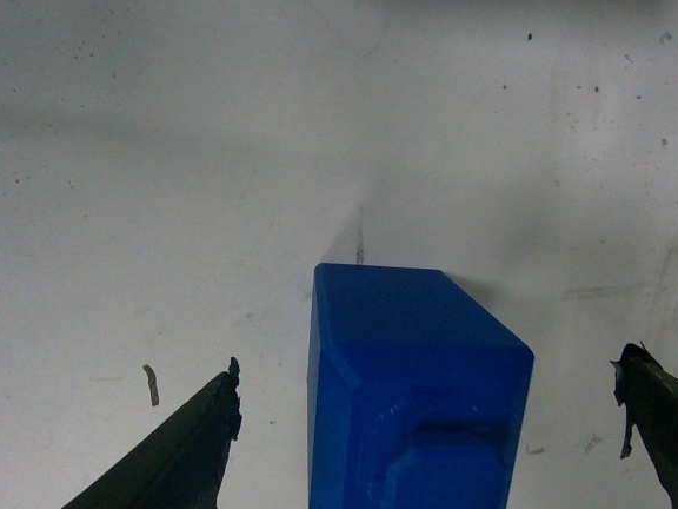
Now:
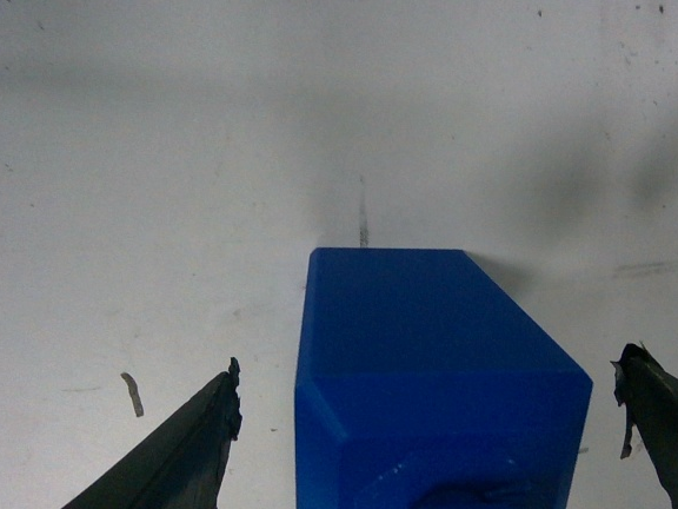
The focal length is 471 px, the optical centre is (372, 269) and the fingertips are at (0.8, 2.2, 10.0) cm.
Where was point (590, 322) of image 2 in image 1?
[545, 335]
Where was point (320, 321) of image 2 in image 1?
[333, 307]
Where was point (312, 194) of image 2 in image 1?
[319, 219]
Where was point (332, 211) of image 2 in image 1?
[335, 233]
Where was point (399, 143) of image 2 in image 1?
[392, 182]
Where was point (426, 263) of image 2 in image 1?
[412, 277]
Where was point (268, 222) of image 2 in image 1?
[282, 240]
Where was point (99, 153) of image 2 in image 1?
[146, 177]
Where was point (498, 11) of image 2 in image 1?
[473, 83]
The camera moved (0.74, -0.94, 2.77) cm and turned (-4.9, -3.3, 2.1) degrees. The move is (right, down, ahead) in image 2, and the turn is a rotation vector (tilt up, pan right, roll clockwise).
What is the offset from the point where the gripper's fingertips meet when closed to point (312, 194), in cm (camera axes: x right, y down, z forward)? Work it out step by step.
Match in image 1: (319, 219)
Lens distortion: small
Corrected for the turn = (319, 219) rotated by (4.9, 3.3, -2.1) degrees = (343, 180)
Disparity in x = 343 - 312 = 31 px
Pixels from centre = 343 - 372 = -29 px
Depth = (focal length * move right - pixels from centre * move ahead) / disparity = (471 * 0.74 - (-29) * 2.77) / 31 = (348.54 - (-80.33)) / 31 = 428.87 / 31 = 13.8 cm
Right of the camera = (x - centre x) * depth / focal length = (312 - 372) * 13.8 / 471 = -1.8 cm
Down from the camera = (y - centre y) * depth / focal length = (194 - 269) * 13.8 / 471 = -2.2 cm
Offset = (right, down, depth) - fingertips = (-1.8, -2.2, 13.8) - (0.8, 2.2, 10.0) = (-2.6, -4.4, 3.8) cm
Between the fingers? no
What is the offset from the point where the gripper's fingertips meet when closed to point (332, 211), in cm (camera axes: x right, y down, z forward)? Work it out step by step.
Match in image 1: (335, 233)
Lens distortion: small
Corrected for the turn = (335, 233) rotated by (4.9, 3.3, -2.1) degrees = (360, 193)
Disparity in x = 360 - 332 = 28 px
Pixels from centre = 360 - 372 = -12 px
Depth = (focal length * move right - pixels from centre * move ahead) / disparity = (471 * 0.74 - (-12) * 2.77) / 28 = (348.54 - (-33.24)) / 28 = 381.78 / 28 = 13.6 cm
Right of the camera = (x - centre x) * depth / focal length = (332 - 372) * 13.6 / 471 = -1.2 cm
Down from the camera = (y - centre y) * depth / focal length = (211 - 269) * 13.6 / 471 = -1.7 cm
Offset = (right, down, depth) - fingertips = (-1.2, -1.7, 13.6) - (0.8, 2.2, 10.0) = (-2.0, -3.9, 3.6) cm
Between the fingers? no
